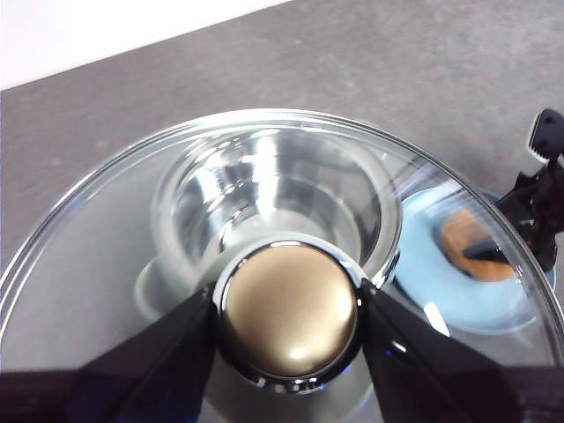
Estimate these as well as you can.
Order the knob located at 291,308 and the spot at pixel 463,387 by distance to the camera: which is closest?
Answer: the spot at pixel 463,387
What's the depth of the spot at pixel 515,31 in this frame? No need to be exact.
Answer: 79 centimetres
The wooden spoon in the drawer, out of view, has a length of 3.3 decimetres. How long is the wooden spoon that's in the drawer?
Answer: The wooden spoon is 3.3 decimetres long.
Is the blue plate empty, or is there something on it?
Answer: Something is on it
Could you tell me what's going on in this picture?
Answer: A gripper is at the knob of a see-through lid above a round pot on a grey table, while another black gripper reaches toward an orange-brown item on a blue plate.
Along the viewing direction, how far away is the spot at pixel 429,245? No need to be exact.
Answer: 50 centimetres
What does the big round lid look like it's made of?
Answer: It looks like clear glass, with a dark-rimmed knob in the middle.
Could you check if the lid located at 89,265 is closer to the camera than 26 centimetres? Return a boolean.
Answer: false
